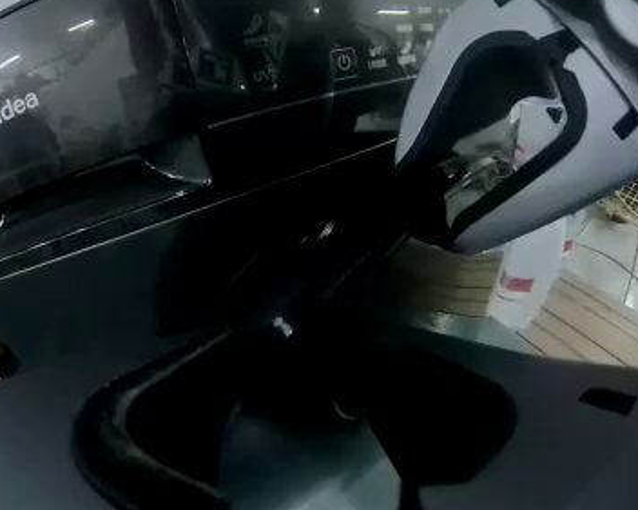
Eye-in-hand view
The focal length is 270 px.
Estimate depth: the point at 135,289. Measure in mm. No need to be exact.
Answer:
161 millimeters.
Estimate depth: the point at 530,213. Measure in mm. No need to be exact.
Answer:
94 millimeters.
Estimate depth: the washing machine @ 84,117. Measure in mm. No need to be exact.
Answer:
100 millimeters.
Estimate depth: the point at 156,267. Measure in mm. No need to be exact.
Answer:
161 millimeters.
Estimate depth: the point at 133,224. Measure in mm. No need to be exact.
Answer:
141 millimeters.
